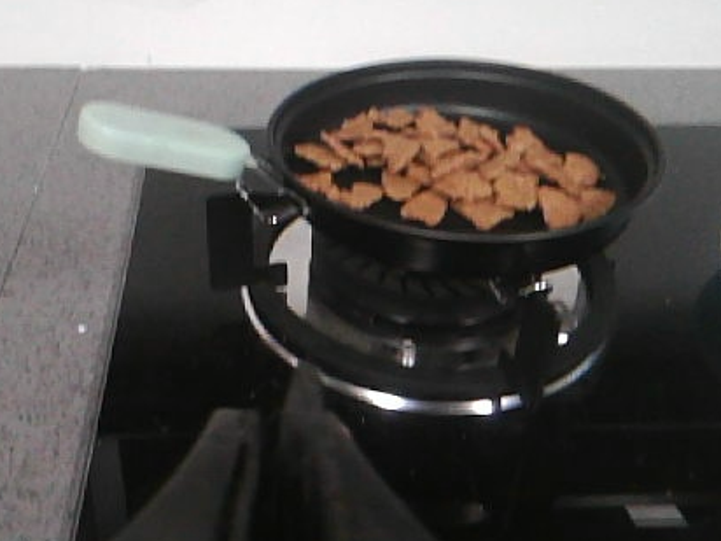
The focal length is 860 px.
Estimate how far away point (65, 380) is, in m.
0.376
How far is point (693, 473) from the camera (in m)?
0.333
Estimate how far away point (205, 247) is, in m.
0.453
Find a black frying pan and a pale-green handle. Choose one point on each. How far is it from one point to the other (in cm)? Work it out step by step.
Black frying pan: at (569, 112), depth: about 41.2 cm
Pale-green handle: at (118, 130), depth: about 30.6 cm
Offset across the image: about 19.7 cm
Depth offset = 41.2 - 30.6 = 10.6 cm
Distance = sqrt(offset across the image^2 + depth offset^2) = sqrt(19.7^2 + 10.6^2) = 22.4 cm
